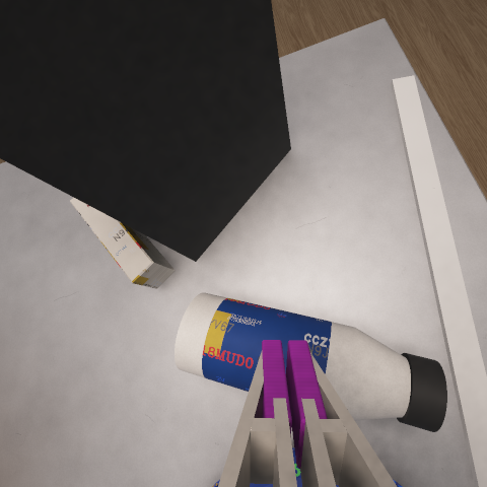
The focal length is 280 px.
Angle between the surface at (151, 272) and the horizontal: 89°
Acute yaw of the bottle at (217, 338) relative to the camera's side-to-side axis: 14°
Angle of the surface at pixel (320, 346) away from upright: 64°
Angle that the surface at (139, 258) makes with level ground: 1°
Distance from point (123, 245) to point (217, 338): 0.09 m
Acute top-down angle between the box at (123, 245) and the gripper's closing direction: 45°
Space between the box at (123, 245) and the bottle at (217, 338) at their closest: 0.04 m
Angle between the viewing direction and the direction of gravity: 21°
